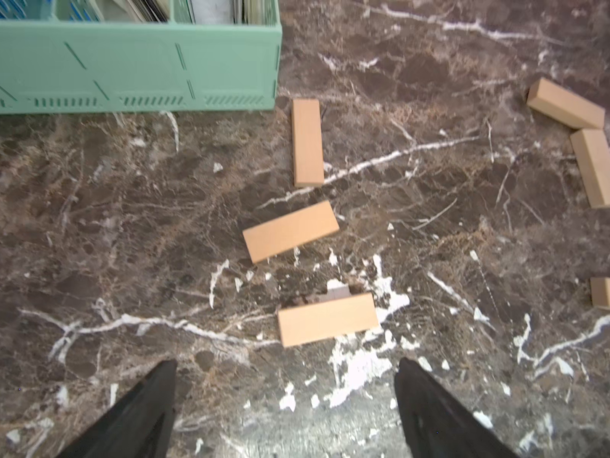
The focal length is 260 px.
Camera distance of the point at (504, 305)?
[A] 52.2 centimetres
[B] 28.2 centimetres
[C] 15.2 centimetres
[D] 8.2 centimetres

[B]

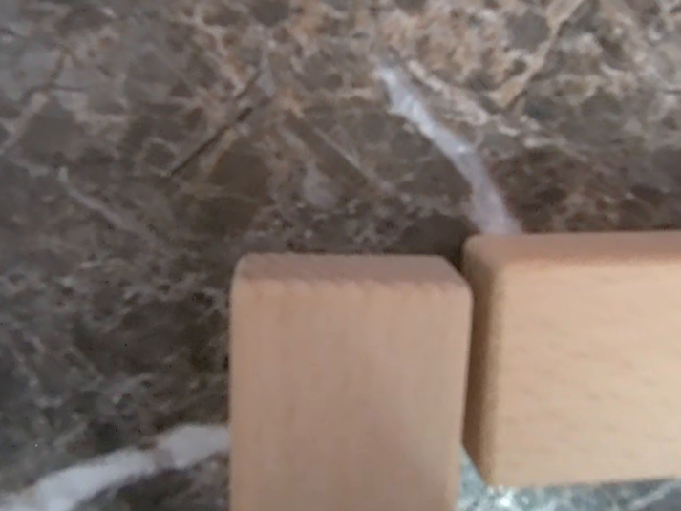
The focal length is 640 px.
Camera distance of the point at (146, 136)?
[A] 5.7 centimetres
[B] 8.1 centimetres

[B]

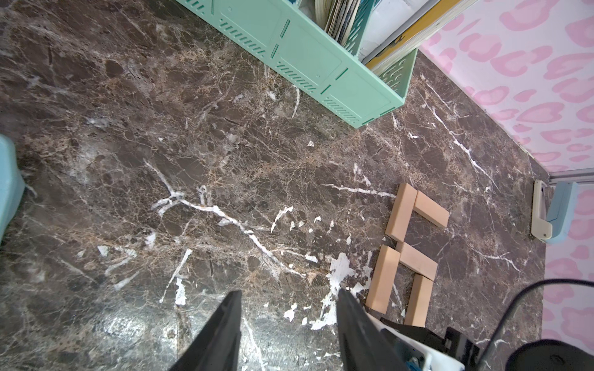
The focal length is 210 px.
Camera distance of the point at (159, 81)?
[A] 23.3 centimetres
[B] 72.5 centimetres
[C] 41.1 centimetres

[A]

